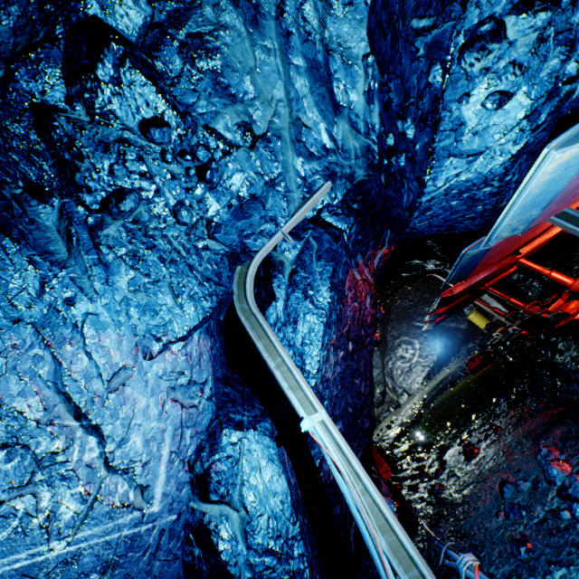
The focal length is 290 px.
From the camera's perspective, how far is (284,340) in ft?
10.3

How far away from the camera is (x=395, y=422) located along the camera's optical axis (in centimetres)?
1291

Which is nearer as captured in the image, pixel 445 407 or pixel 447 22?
pixel 447 22

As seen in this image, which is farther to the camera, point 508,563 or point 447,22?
point 508,563

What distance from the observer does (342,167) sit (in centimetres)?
304

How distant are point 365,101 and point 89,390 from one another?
2996 mm

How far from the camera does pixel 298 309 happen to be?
3180 millimetres

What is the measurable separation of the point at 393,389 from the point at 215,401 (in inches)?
676

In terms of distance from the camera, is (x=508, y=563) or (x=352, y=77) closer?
(x=352, y=77)

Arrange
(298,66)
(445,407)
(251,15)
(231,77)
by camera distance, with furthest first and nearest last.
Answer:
(445,407)
(298,66)
(231,77)
(251,15)

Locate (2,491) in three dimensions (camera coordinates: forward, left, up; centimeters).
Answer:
(147, 146, -103)

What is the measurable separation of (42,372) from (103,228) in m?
1.01

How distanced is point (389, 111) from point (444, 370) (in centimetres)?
1608

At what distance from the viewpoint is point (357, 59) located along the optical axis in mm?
2180

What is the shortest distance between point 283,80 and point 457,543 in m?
5.18

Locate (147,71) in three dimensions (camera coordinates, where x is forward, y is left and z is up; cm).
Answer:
(185, 91, 140)

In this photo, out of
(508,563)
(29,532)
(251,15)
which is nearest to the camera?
(29,532)

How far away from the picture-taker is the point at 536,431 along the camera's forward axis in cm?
404

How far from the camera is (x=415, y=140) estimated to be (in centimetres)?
221

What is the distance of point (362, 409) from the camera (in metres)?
3.94

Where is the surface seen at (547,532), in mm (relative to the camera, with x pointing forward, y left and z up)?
(2547, -2272, -2137)

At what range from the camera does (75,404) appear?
1813mm

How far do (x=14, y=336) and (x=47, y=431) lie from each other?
22.9 inches
